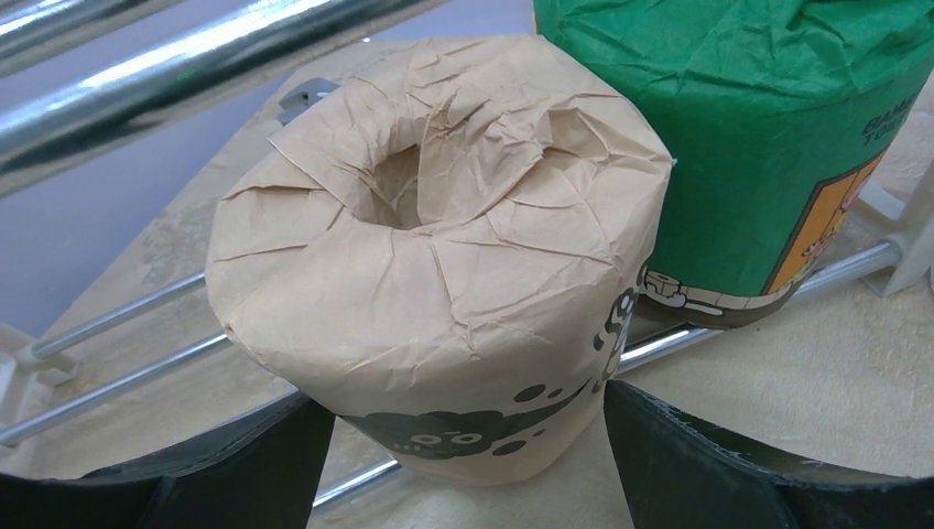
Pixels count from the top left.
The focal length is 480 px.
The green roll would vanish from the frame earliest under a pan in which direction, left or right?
left
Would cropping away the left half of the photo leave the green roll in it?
yes
